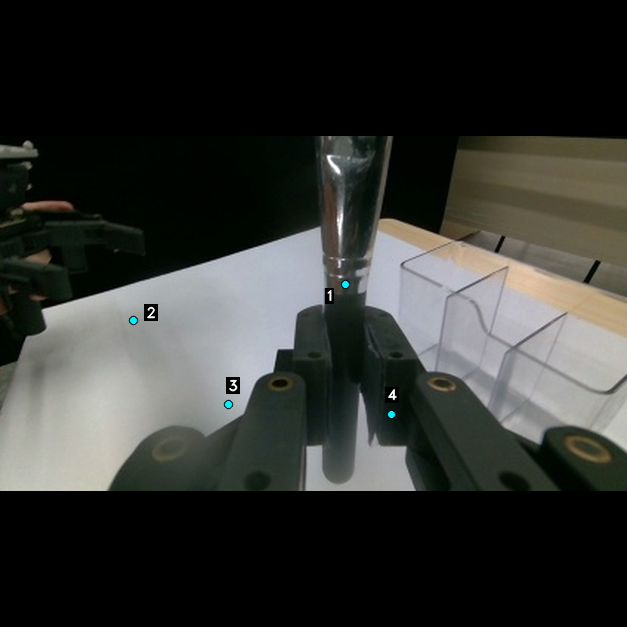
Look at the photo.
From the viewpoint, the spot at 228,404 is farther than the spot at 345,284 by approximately 187mm.
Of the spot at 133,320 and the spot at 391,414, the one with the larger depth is the spot at 133,320.
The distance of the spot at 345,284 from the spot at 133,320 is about 377mm.
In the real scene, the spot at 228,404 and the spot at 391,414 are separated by 212mm, point to point.
